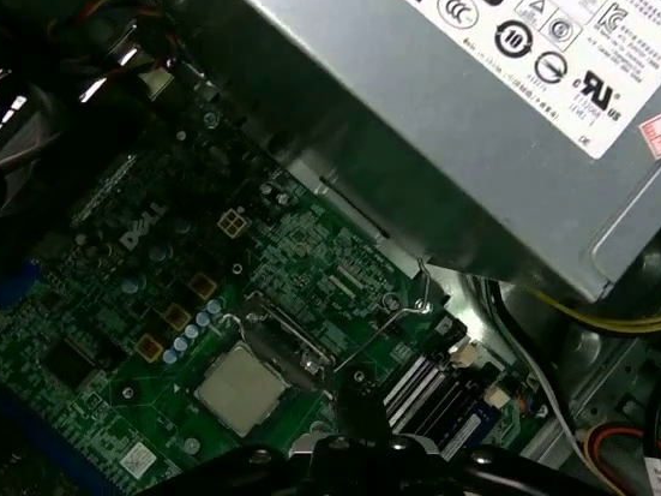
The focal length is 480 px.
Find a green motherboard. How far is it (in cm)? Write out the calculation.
Pixel: (202, 300)
Edge pixels: (96, 467), (326, 204)
Apparent size = sqrt((326 - 96)**2 + (467 - 204)**2) = 349 px
Physical size ~ 16.1 cm
Distance = focal length * physical size / apparent size = 480 * 16.1 / 349 = 22.1 cm
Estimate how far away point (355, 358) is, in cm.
22.1
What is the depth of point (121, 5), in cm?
14.7
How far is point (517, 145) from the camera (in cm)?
8.3
